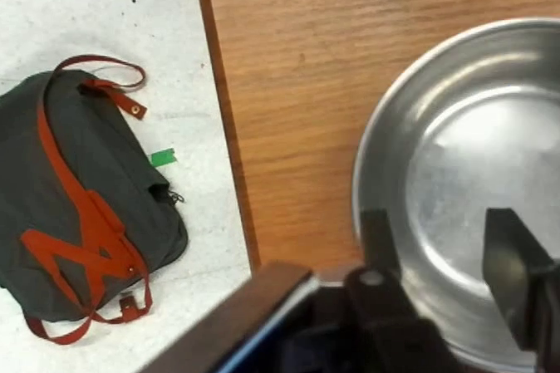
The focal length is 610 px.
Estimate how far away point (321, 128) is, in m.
0.265
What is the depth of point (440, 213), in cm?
24.5
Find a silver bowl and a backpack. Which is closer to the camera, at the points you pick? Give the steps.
Silver bowl: at (520, 160), depth ≈ 23.9 cm
Backpack: at (56, 193), depth ≈ 92.9 cm
Compare the depths: 23.9 < 92.9
Closer: silver bowl
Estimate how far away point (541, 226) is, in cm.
24.2
